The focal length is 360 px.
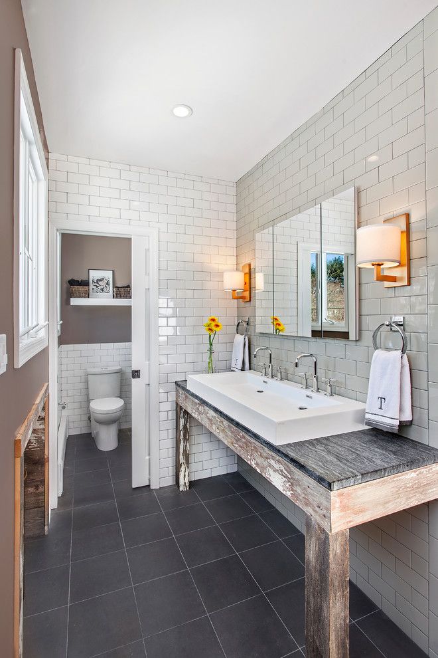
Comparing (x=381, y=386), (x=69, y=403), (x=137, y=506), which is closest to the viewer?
(x=381, y=386)

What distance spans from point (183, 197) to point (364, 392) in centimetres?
225

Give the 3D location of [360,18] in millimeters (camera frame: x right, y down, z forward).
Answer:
(613, -1346, 1559)

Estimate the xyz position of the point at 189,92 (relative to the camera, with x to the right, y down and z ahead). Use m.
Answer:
(-0.17, -1.35, 2.06)

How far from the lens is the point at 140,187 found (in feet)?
9.97

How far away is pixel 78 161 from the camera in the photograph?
285 centimetres

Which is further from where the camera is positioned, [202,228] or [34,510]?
[202,228]

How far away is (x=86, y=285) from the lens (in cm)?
430

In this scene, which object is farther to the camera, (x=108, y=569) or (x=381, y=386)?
(x=108, y=569)

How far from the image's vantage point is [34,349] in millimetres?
1854

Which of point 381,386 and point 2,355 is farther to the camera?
point 381,386

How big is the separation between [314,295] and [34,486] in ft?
7.34

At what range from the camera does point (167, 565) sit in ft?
6.95

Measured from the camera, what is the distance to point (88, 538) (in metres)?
2.39

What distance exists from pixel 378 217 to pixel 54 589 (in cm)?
260

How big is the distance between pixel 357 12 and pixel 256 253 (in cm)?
165

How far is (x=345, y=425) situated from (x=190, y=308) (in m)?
1.84

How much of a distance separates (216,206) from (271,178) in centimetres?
70

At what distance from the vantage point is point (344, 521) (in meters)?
1.24

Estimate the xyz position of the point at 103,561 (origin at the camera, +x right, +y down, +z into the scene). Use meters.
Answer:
(-0.70, 1.40, 2.16)

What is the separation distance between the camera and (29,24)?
5.23 feet

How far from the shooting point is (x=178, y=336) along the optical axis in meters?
3.17

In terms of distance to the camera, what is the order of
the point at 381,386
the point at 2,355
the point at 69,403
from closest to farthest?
the point at 2,355
the point at 381,386
the point at 69,403
